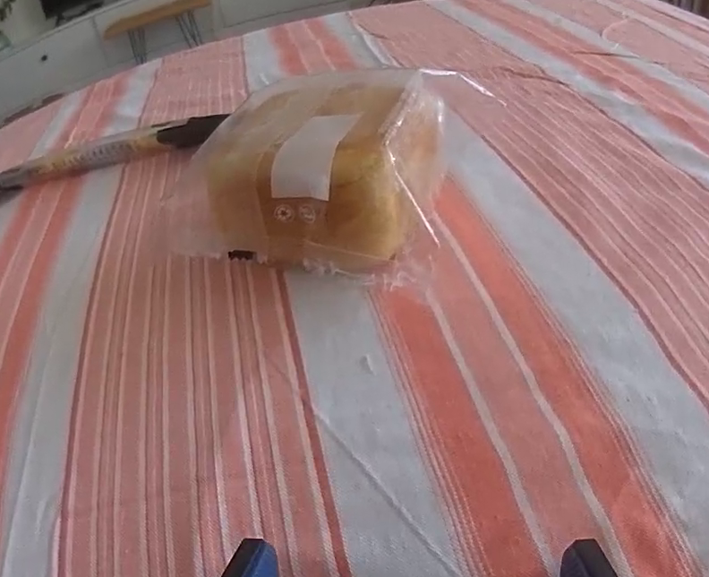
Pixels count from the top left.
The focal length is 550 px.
How far into the scene is the cloth located at <510, 396>, counting from the camera?
[A] 28.2 cm
[B] 14.7 cm
[C] 7.6 cm
[D] 54.3 cm
[B] 14.7 cm
Of the surface at <352, 486> and the surface at <209, 55>, which is a longer way from the camera?
[A] the surface at <352, 486>
[B] the surface at <209, 55>
[B] the surface at <209, 55>
At what distance from the camera does the surface at <654, 529> appear?
[A] 10.9 cm
[B] 32.2 cm
[C] 18.7 cm
[A] 10.9 cm
How far off is the bread located at <322, 172> from whoever took this picture?
[A] 34.0 cm
[B] 16.6 cm
[B] 16.6 cm
Is the camera closer to the surface at <528, 358> than to the surface at <569, 18>?
[A] No
[B] Yes
[B] Yes
